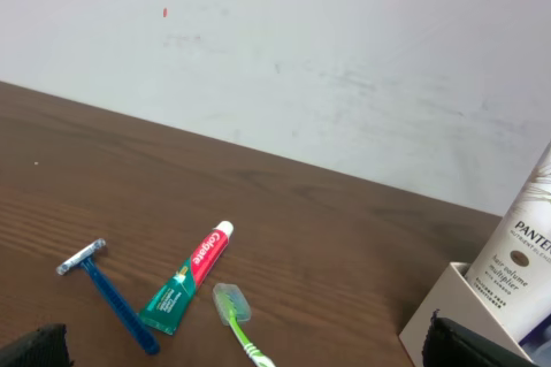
1. left or right of the gripper, the white Pantene tube seen at [540, 259]?
Right.
2. Approach-axis distance from fingertips to the white Pantene tube seen at [540, 259], please.
About 11.8 centimeters.
3. Which lies nearer to the arm's fingertips, the green toothbrush or the blue razor?
The green toothbrush.
4. The red-and-green toothpaste tube seen at [161, 315] - right of the hand or not?
No.
5. Depth of the red-and-green toothpaste tube seen at [161, 315] from the viewer?
About 29.0 centimeters.
